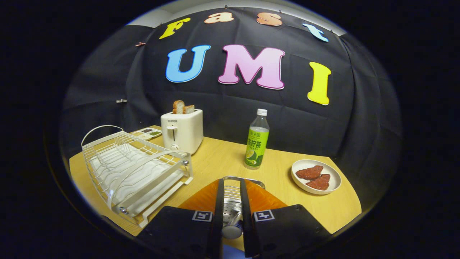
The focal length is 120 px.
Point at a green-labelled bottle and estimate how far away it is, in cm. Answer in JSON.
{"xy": [259, 128], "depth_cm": 32.9}
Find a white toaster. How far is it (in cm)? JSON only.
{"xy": [181, 125], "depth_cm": 34.5}
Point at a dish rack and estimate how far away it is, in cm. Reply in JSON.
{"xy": [139, 171], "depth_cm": 25.9}
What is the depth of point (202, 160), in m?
0.405
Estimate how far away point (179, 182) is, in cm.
26.0
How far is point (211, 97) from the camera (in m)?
0.599
